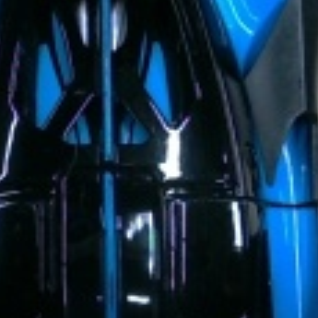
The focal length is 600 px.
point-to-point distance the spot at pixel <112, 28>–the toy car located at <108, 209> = 2.2 centimetres
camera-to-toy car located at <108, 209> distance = 6.7 centimetres
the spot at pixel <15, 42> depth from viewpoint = 7.2 centimetres
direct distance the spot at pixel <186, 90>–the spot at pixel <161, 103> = 0.4 centimetres
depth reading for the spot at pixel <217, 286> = 7.2 centimetres
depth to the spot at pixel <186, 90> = 7.4 centimetres
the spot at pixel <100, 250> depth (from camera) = 6.7 centimetres
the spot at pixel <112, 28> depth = 7.3 centimetres
